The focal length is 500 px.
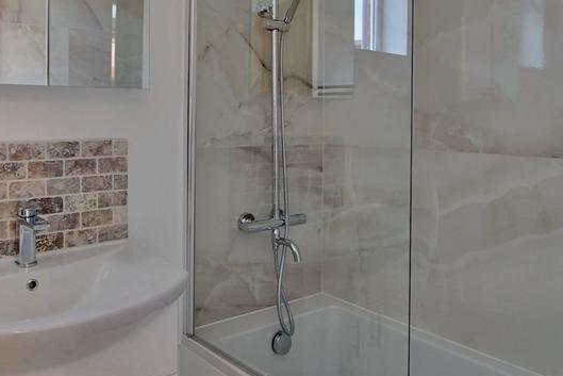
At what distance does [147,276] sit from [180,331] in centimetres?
55

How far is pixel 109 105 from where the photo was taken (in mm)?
1418

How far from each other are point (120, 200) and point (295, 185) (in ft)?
1.93

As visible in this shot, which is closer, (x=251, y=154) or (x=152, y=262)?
(x=152, y=262)

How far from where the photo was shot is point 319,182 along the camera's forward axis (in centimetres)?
178

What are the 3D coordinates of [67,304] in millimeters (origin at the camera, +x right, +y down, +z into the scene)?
(-537, 290, 1228)

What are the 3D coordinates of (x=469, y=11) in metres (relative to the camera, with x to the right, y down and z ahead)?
(0.58, -0.56, 1.66)

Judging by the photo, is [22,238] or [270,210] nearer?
[22,238]

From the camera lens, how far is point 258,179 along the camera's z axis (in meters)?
1.71

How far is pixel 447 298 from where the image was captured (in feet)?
5.99

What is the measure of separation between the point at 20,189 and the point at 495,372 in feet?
4.85

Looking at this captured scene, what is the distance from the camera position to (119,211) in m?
1.48

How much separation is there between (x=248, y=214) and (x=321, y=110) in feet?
1.41

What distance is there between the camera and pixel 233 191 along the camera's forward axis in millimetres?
1700

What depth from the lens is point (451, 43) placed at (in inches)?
67.4

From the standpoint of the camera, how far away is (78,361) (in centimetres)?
104

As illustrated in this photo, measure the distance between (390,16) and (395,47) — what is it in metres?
0.09

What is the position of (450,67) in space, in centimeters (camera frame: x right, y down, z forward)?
(53, -40, 172)

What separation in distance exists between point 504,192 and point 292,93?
2.30 ft

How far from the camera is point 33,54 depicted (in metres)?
1.20

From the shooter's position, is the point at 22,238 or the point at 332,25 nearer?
the point at 22,238
